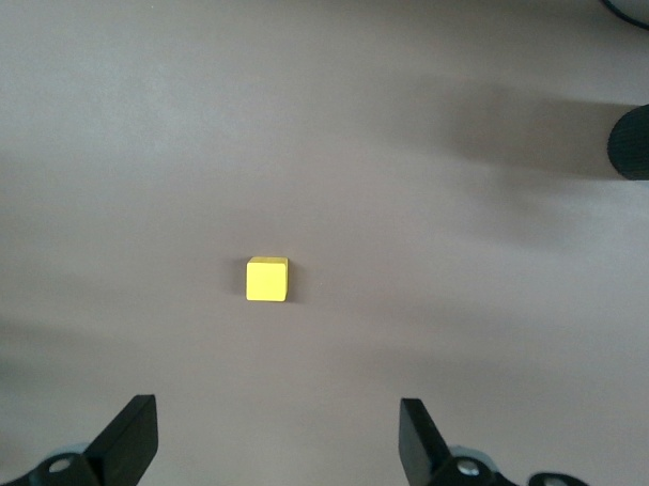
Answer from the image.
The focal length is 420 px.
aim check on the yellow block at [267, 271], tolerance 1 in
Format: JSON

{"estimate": false}

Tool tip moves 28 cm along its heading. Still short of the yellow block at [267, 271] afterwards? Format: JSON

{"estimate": true}

